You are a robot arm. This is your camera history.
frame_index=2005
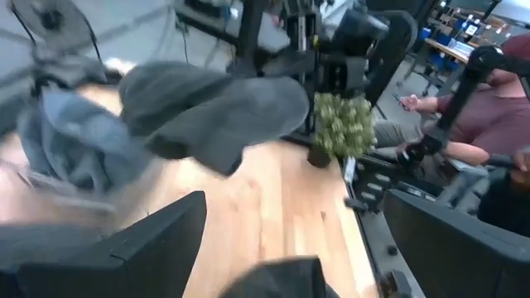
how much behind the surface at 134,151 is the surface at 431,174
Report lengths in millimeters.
approx. 1196 mm
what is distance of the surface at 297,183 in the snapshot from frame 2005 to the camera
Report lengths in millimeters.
approx. 665 mm
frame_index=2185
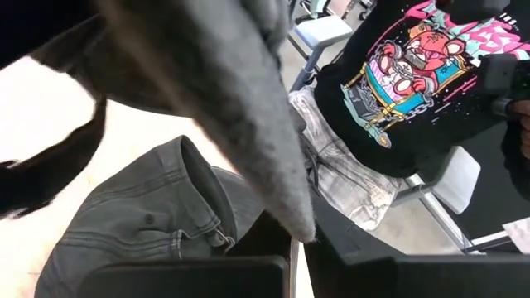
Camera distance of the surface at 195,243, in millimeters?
approx. 251 mm
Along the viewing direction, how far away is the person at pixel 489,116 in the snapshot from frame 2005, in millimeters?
approx. 1350 mm
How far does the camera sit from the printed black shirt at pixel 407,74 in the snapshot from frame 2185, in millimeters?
approx. 590 mm
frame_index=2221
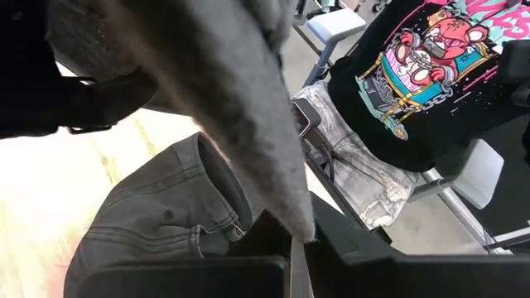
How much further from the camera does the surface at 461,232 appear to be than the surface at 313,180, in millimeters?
approx. 1462 mm
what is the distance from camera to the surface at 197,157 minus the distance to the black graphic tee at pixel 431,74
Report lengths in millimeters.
approx. -309 mm
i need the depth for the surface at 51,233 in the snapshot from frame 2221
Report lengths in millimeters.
approx. 225 mm
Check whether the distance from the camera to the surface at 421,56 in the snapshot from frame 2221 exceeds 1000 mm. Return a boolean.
false
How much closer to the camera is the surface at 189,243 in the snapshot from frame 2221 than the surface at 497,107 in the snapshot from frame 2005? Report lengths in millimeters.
1092 mm
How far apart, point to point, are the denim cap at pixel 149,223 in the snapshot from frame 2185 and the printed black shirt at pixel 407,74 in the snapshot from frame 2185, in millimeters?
approx. 592 mm
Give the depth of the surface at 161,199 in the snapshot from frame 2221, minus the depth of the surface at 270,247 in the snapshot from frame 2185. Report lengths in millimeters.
187 mm
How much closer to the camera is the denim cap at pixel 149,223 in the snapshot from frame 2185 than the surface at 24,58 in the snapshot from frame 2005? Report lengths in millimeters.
1963 mm
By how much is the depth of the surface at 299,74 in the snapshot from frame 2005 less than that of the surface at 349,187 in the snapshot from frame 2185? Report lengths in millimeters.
324 mm
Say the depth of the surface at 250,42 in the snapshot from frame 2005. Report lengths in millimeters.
approx. 662 mm
